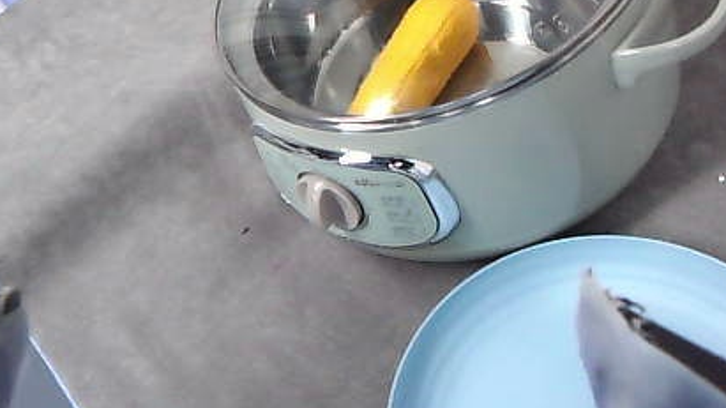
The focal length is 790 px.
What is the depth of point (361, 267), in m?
0.487
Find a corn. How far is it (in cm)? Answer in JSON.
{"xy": [433, 36], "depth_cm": 46.1}
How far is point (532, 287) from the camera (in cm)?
42.3
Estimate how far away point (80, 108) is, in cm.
70.1
